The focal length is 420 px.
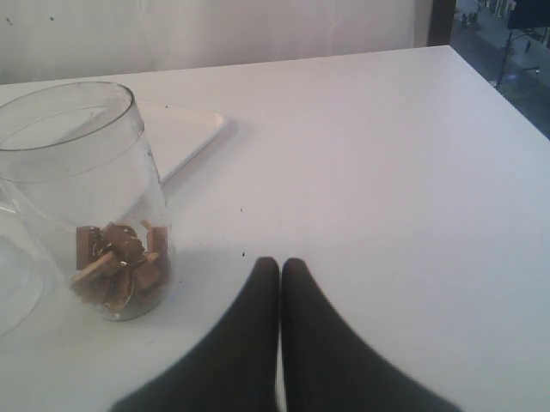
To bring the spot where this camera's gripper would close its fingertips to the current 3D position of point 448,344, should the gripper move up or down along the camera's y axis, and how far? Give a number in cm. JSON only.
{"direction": "down", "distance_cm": 6.4}

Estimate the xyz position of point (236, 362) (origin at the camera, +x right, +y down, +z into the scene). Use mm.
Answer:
(-6, 28, 69)

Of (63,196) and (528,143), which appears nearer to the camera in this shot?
(63,196)

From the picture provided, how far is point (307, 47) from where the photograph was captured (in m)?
0.719

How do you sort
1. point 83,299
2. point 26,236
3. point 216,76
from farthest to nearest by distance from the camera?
1. point 216,76
2. point 26,236
3. point 83,299

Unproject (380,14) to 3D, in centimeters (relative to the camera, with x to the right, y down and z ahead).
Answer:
(17.2, -28.3, 69.1)

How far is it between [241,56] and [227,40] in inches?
1.38

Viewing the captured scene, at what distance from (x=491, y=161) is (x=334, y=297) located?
0.765 ft

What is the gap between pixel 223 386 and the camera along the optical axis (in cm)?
6.1

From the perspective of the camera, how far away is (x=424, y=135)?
47.4 centimetres

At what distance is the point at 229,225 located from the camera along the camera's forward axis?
0.379 m

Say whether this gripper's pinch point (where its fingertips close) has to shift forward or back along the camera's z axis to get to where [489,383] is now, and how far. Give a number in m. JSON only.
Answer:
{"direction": "forward", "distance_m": 0.125}

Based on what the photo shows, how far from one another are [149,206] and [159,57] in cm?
52.5

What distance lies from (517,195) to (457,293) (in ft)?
0.445

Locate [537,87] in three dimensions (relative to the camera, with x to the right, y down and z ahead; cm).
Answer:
(132.4, -50.7, 214.9)

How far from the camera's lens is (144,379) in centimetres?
26.7

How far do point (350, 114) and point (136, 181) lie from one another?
0.345 metres

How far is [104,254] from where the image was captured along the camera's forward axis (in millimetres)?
257

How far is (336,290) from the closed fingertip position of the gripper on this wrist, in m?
0.198

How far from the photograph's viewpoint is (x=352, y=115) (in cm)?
53.0

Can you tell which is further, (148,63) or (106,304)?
(148,63)

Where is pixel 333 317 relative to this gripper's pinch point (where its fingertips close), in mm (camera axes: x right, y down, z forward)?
(10, -8, -35)

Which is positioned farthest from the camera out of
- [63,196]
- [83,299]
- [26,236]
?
[26,236]

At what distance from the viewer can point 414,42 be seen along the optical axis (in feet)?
2.392

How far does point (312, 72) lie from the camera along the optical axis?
2.160 ft

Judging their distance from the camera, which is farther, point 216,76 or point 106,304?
point 216,76

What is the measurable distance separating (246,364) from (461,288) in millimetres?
273
